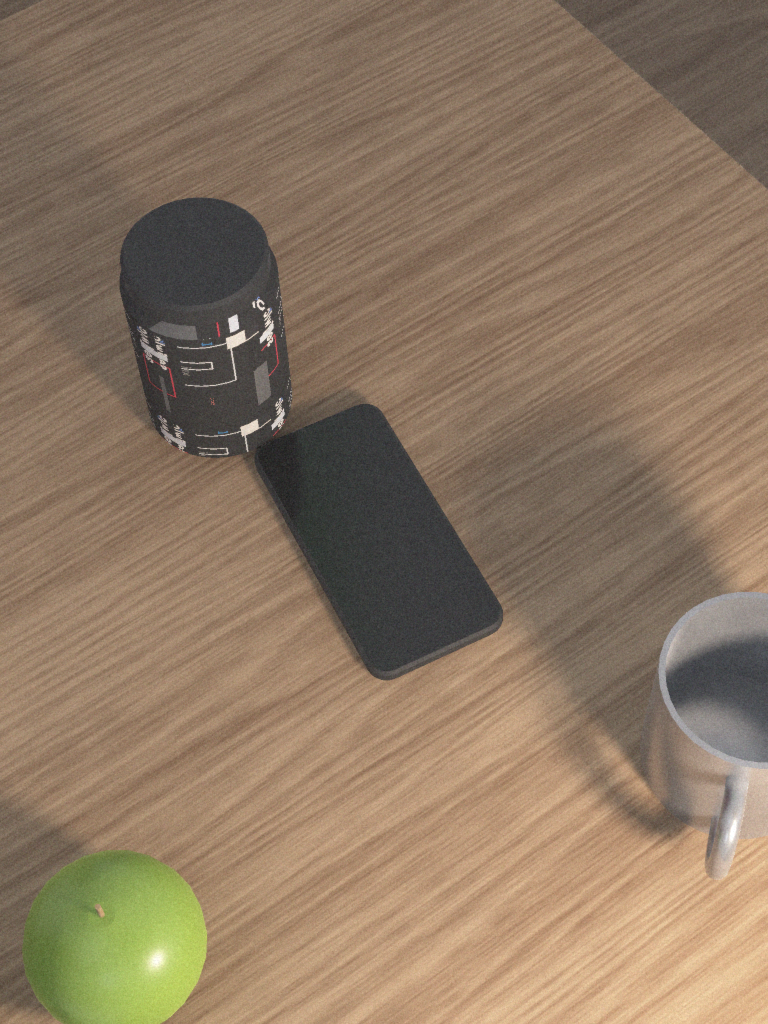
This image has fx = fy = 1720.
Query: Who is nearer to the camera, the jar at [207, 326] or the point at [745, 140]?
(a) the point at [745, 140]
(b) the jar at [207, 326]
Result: (b)
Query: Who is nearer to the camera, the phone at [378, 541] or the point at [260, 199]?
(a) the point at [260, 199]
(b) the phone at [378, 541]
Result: (b)
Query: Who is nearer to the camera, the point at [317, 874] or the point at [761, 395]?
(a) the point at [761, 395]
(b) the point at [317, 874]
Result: (b)
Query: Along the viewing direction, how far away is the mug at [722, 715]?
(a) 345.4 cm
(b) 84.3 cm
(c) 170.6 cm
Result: (b)
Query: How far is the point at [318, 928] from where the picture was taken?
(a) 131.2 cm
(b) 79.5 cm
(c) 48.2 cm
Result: (b)
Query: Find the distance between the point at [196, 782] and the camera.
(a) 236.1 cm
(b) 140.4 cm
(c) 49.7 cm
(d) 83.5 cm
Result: (d)
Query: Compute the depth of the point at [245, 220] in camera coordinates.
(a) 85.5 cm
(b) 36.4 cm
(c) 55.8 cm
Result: (a)
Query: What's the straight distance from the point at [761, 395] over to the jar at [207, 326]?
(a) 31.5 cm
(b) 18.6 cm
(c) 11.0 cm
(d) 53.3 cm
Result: (a)
